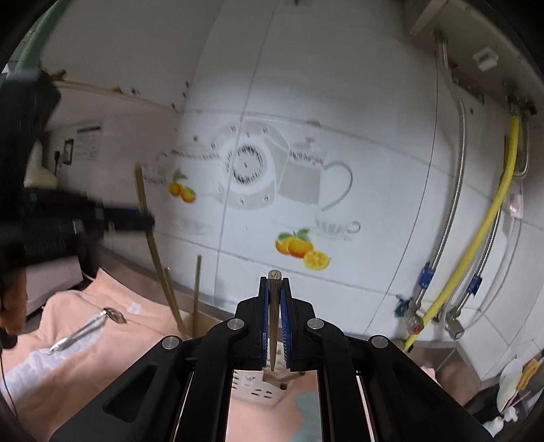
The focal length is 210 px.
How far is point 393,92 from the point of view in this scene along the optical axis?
0.245 metres

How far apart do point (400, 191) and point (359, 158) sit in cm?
8.8

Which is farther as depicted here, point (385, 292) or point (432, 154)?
point (385, 292)

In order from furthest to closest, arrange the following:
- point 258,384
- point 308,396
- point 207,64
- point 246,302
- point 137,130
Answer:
point 137,130, point 308,396, point 207,64, point 258,384, point 246,302

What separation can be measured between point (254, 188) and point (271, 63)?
22.5cm

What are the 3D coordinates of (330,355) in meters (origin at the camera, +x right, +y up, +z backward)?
(0.020, -0.042, -0.060)

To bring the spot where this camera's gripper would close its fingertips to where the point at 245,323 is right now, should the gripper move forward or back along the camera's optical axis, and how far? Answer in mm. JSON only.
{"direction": "back", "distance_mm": 50}

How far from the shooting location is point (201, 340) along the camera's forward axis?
0.067 metres

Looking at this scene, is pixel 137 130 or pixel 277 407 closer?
pixel 277 407

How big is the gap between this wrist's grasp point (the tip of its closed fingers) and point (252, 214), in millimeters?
231

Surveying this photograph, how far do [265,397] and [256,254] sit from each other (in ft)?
0.843

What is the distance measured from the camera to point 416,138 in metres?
0.259

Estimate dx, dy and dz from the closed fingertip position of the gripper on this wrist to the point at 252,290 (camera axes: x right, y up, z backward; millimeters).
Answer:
(-37, -77, -261)

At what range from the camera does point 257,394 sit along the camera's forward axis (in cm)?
26.9

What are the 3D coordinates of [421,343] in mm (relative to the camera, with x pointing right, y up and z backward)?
(352, -262, -341)

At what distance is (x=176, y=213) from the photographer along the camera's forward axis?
0.376 metres

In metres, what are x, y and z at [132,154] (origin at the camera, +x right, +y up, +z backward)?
(-0.303, 0.167, -0.360)

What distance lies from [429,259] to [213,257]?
0.414m

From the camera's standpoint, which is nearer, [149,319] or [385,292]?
[385,292]

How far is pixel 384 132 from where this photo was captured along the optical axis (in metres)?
0.270

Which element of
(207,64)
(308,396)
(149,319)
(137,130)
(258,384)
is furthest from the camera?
(149,319)

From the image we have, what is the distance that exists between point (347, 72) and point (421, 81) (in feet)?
0.474

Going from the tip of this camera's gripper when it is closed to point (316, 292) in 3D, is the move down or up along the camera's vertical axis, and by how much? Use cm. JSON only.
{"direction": "down", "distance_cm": 7.6}

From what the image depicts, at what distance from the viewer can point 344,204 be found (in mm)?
315

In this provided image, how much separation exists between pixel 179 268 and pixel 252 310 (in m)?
0.375

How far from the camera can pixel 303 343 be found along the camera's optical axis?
72 millimetres

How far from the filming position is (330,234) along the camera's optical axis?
1.090 ft
